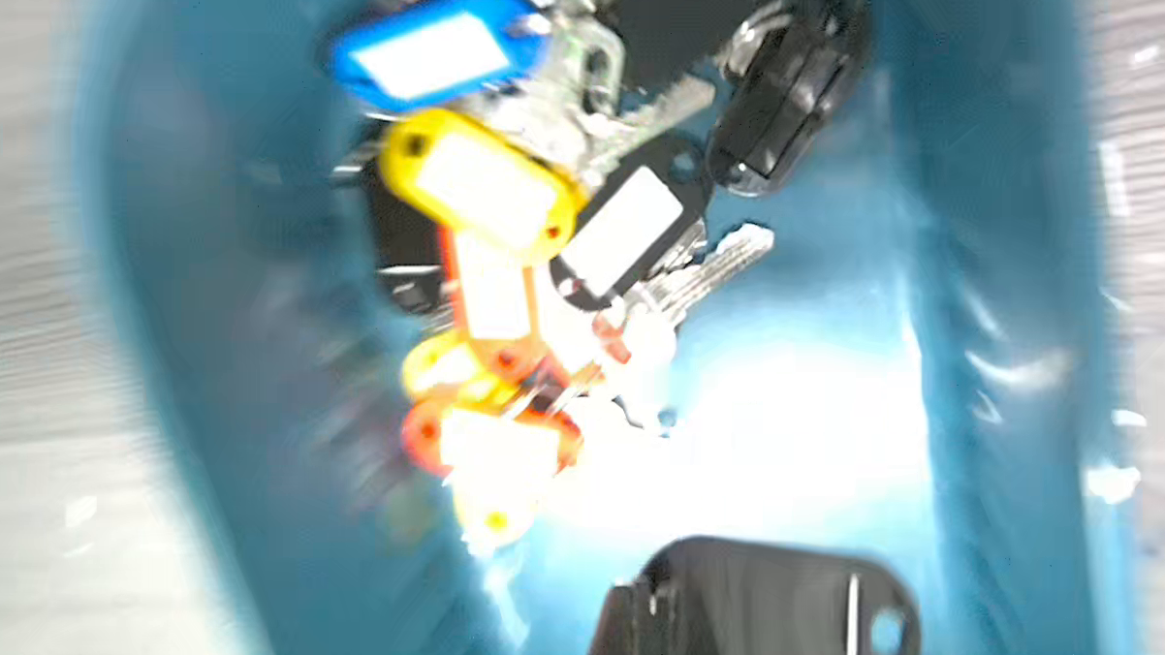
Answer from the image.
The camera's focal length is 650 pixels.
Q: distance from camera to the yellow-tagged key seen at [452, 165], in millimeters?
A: 149 millimeters from the camera.
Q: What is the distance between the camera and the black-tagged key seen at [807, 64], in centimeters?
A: The depth is 14.0 centimeters.
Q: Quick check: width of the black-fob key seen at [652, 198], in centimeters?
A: roughly 2.0 centimeters
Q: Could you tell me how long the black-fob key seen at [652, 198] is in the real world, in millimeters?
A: Around 46 millimeters, longest side.
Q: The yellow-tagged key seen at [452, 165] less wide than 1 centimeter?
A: no
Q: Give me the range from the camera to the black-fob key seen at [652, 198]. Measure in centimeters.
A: Maybe 15.1 centimeters.
